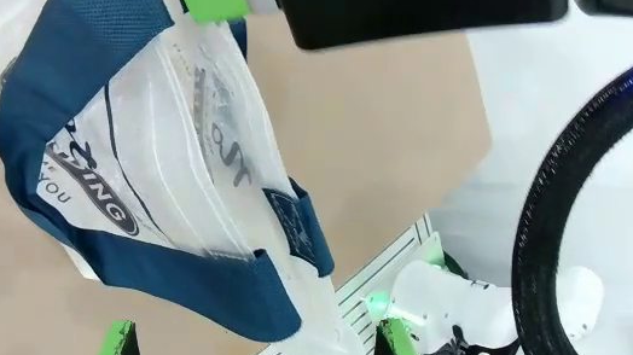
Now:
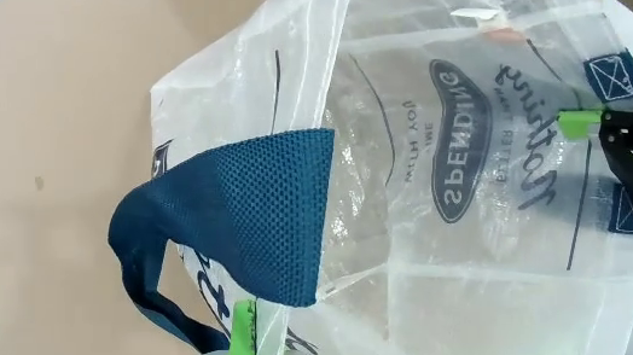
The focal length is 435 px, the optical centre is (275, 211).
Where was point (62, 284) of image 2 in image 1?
out of view
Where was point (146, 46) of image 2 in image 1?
out of view
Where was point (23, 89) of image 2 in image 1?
out of view
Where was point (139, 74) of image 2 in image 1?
out of view
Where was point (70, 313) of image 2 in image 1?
out of view
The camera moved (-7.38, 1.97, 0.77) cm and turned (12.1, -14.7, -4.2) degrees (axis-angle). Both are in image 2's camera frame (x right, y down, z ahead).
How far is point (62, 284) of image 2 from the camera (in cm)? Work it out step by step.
In image 1: out of view, so can't triangulate
Depth by eye ~ 34.6 cm
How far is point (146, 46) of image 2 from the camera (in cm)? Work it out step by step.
In image 1: out of view, so can't triangulate
Depth by eye ~ 37.7 cm
